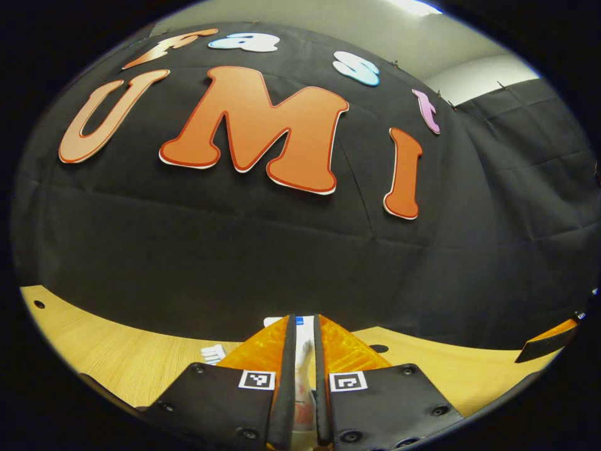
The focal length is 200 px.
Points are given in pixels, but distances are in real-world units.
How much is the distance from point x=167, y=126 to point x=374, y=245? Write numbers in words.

fifty-nine centimetres

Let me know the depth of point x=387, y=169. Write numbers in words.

fifty-two centimetres

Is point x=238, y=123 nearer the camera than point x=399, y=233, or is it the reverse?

point x=238, y=123

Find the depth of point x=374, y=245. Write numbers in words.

fifty-one centimetres

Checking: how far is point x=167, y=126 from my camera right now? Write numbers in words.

twenty-nine centimetres

